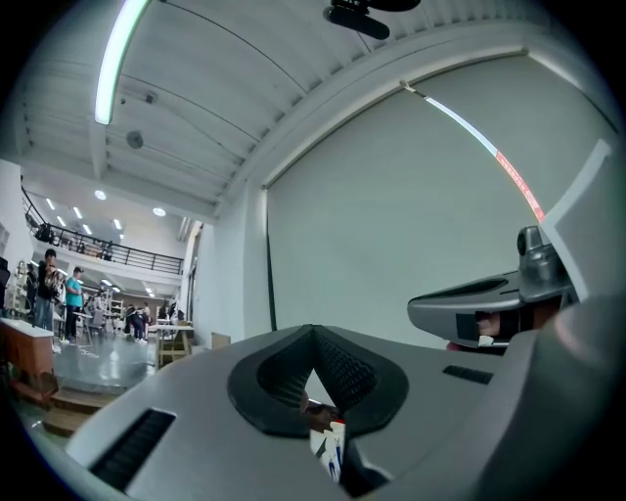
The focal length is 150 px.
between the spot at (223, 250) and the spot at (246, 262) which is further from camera spot at (223, 250)
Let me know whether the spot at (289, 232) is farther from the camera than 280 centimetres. Nope
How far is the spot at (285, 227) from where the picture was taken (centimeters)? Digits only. 127.8
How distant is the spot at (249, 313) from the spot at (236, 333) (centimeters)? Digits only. 24.1
